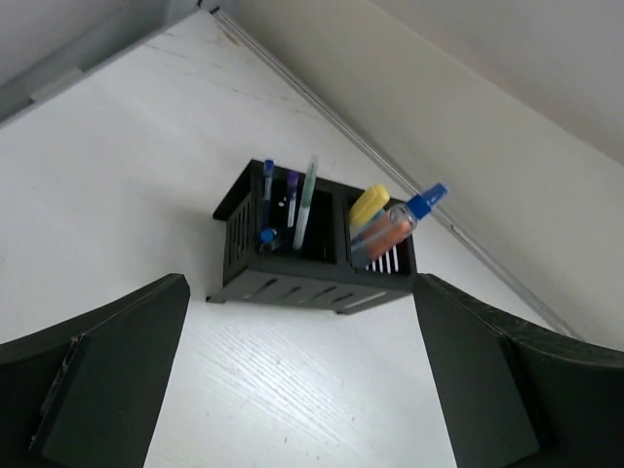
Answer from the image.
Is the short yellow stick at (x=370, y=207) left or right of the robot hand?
right

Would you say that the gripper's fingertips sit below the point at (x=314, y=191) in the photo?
yep

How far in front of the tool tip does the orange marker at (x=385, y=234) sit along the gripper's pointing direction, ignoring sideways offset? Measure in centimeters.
15.9 cm

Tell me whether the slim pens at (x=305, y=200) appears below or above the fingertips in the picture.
above

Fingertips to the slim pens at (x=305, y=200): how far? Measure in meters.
0.215 m

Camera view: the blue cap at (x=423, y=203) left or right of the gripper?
right

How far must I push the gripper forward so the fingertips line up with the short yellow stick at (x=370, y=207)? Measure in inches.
7.1 in

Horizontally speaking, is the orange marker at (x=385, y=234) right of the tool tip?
yep

